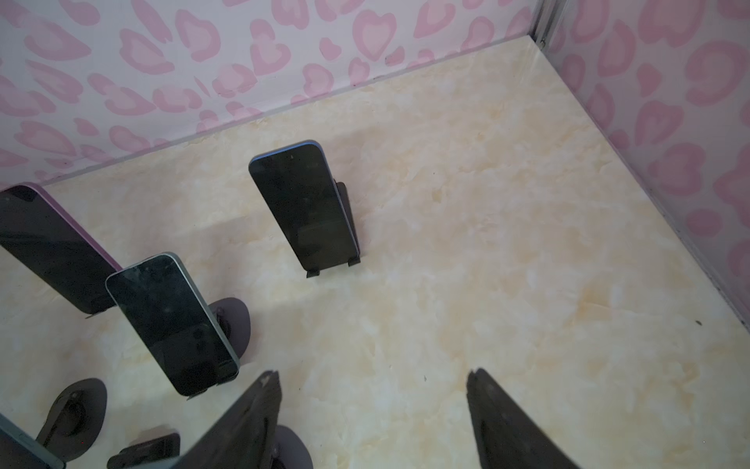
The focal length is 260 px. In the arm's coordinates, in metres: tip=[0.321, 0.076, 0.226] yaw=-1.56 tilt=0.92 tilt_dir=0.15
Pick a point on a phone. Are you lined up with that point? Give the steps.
Phone: pixel (157, 297)
Going straight down, the gripper lands at: (405, 373)
Error right in the image ≈ -0.239 m
Error up in the image ≈ 0.067 m
Image right, in the arm's axes = (cos(yaw), sin(yaw)) = (cos(-1.56), sin(-1.56)) = (0.011, -1.000)
Image up, in the arm's axes = (-sin(yaw), cos(yaw)) = (1.000, 0.011)
Move = error right × image right + error up × image up = -0.239 × (0.011, -1.000) + 0.067 × (1.000, 0.011) = (0.064, 0.240) m
Goal = tip + move = (0.321, 0.076) + (0.064, 0.240) = (0.385, 0.316) m
Distance to move = √(0.064² + 0.240²) = 0.248 m
Lined up (within 0.02 m)? 0.248 ≥ 0.02, so no
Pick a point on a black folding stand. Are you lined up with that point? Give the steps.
Black folding stand: pixel (311, 274)
Going straight down, the gripper lands at: (405, 373)
Error right in the image ≈ -0.110 m
Error up in the image ≈ 0.104 m
Image right, in the arm's axes = (cos(yaw), sin(yaw)) = (cos(-1.56), sin(-1.56)) = (0.011, -1.000)
Image up, in the arm's axes = (-sin(yaw), cos(yaw)) = (1.000, 0.011)
Move = error right × image right + error up × image up = -0.110 × (0.011, -1.000) + 0.104 × (1.000, 0.011) = (0.103, 0.111) m
Goal = tip + move = (0.321, 0.076) + (0.103, 0.111) = (0.424, 0.187) m
Distance to move = √(0.103² + 0.111²) = 0.151 m
Lined up (within 0.02 m)? 0.151 ≥ 0.02, so no
